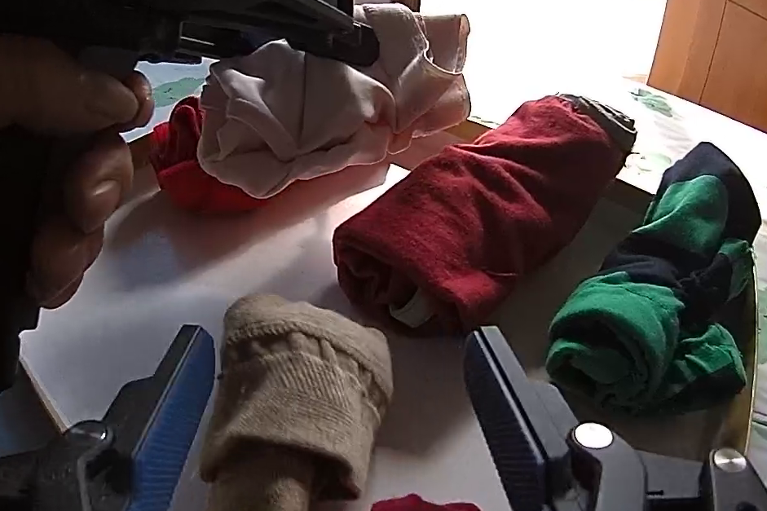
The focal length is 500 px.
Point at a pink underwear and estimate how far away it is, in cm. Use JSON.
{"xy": [322, 116], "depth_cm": 18.2}
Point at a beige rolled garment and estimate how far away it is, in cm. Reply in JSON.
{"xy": [297, 417], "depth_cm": 10.6}
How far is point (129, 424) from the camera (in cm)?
7.5
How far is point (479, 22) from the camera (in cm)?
230.3
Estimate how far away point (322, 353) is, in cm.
11.7
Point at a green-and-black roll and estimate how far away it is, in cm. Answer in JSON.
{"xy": [657, 311], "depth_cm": 12.6}
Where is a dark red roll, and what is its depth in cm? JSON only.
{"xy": [478, 214], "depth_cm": 16.9}
